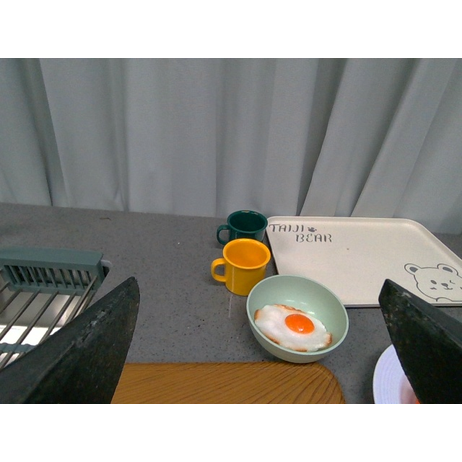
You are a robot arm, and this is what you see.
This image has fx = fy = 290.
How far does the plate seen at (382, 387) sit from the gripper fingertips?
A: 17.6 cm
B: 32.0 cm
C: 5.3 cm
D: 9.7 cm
B
